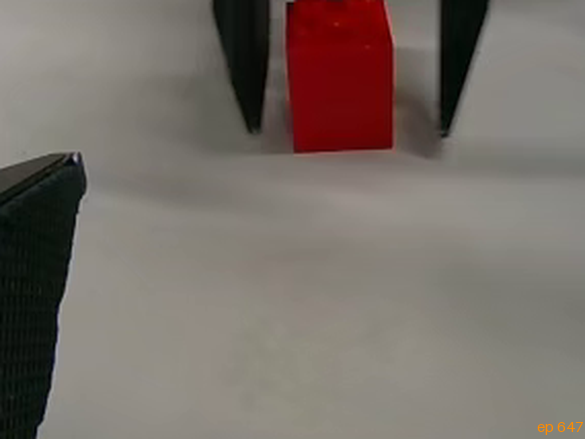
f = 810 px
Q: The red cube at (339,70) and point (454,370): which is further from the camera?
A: the red cube at (339,70)
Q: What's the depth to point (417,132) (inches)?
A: about 10.3 inches
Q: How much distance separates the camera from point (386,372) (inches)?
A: about 7.7 inches
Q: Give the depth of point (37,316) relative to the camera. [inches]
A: about 3.3 inches
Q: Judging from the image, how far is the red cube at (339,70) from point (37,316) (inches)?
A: about 6.3 inches
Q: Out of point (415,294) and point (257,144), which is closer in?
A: point (415,294)
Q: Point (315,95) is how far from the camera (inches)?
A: about 9.3 inches
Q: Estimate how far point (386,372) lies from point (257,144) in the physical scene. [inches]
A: about 3.8 inches
